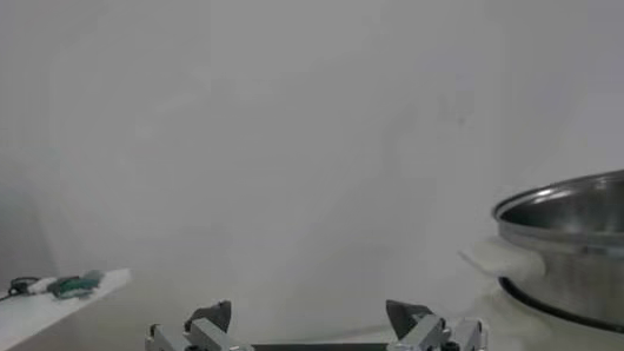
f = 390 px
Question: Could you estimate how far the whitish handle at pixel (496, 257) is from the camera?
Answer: approx. 344 mm

